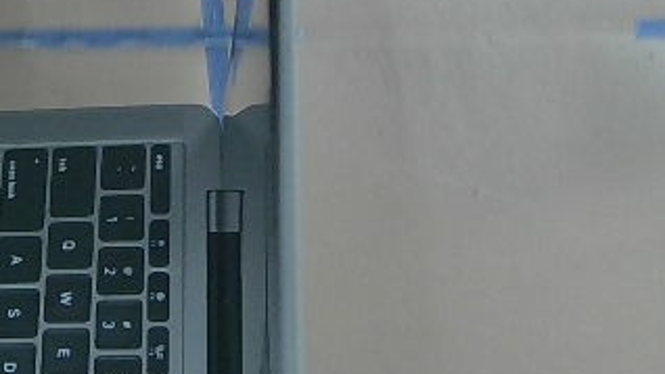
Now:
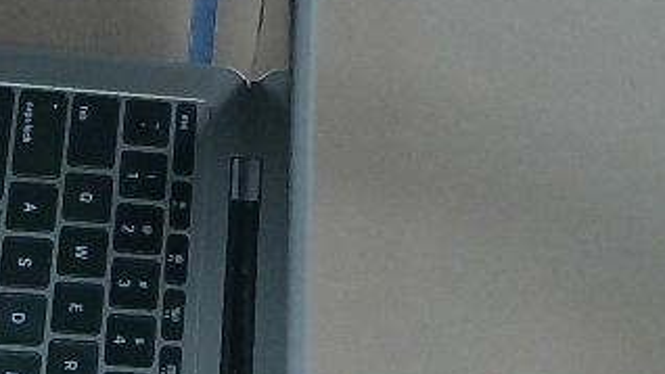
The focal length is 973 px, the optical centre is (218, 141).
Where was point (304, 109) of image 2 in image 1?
moved
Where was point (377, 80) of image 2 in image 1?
out of view
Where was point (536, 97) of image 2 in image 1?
out of view
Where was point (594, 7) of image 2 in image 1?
[623, 294]
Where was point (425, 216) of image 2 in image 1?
out of view
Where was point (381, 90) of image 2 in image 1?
out of view
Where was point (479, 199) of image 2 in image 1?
out of view
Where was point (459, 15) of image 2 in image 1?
[494, 335]
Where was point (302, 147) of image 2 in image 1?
moved
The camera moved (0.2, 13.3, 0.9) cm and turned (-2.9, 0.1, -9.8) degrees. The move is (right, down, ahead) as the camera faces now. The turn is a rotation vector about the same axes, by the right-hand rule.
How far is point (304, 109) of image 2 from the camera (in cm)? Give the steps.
Same point in image 1: it moved, so can't triangulate
Depth by eye: about 15.6 cm
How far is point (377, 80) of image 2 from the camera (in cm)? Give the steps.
Same point in image 1: out of view, so can't triangulate
Depth by eye: about 39.3 cm
